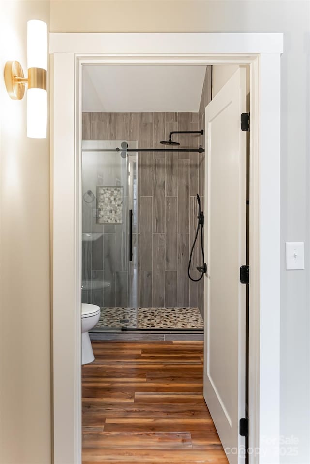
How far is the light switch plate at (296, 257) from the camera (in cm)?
143.8
